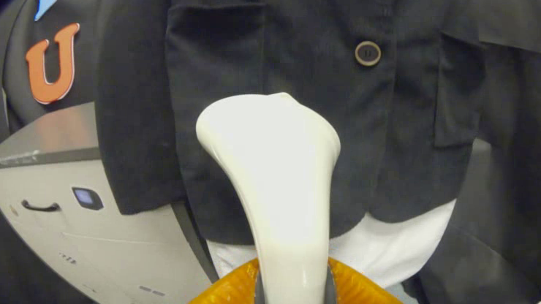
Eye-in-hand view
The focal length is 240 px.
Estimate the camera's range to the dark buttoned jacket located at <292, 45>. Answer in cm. roughly 16.3 cm
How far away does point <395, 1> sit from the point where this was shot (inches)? roughly 6.1 in
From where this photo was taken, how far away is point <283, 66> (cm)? roughly 17.0 cm
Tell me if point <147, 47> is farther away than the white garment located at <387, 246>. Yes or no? no
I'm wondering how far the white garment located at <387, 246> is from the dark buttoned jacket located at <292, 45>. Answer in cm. roughly 27.4 cm
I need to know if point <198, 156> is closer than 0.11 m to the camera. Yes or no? no
